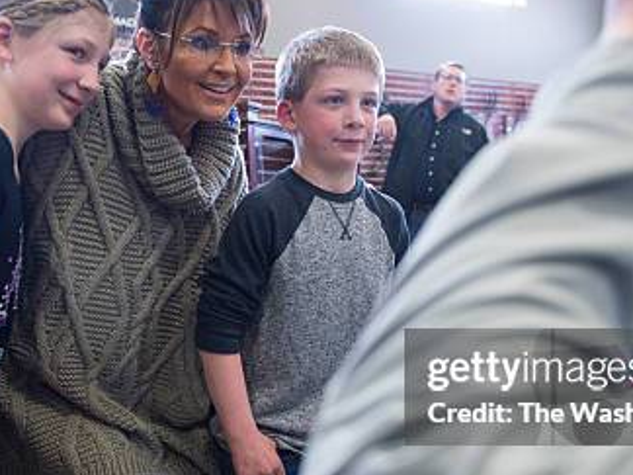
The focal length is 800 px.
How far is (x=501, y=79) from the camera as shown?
8.88 m

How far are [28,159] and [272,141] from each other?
3982 mm

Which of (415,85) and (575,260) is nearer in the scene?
(575,260)

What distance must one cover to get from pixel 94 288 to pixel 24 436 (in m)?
0.30

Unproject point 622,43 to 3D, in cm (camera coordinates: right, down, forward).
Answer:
(15, -9, 40)

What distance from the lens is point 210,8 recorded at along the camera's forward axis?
162 cm

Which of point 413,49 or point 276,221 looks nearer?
point 276,221

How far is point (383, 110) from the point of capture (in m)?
6.13

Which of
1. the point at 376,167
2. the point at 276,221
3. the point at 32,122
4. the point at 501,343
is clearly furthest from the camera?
the point at 376,167

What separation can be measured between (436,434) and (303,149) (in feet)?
4.78

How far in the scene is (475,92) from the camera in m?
8.61

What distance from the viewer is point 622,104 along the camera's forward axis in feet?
1.23

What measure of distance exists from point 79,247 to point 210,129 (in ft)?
1.36

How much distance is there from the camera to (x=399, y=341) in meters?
0.36

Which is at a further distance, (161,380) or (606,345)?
(161,380)

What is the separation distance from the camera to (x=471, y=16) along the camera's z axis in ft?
28.2

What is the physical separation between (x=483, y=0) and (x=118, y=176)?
7.90 meters

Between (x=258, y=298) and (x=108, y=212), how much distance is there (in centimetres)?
34

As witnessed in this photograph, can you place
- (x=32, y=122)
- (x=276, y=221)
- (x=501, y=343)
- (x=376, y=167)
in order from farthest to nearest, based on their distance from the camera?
1. (x=376, y=167)
2. (x=276, y=221)
3. (x=32, y=122)
4. (x=501, y=343)

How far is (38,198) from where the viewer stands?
1.46m

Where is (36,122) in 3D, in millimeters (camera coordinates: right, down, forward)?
(-487, -200, 1378)

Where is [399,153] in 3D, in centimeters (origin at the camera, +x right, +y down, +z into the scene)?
(58, -59, 562)

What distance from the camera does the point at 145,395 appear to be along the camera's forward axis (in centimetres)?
158
